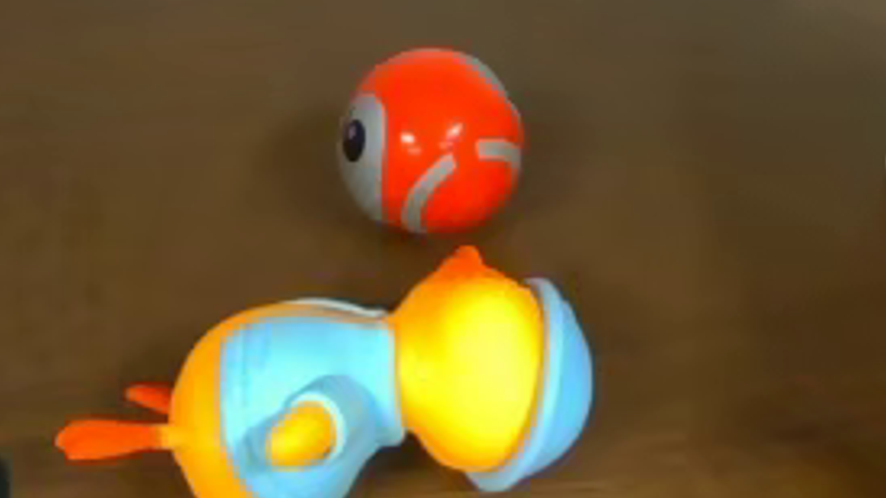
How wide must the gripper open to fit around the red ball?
roughly 2.2 inches
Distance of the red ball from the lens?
Looks like 12.2 inches.
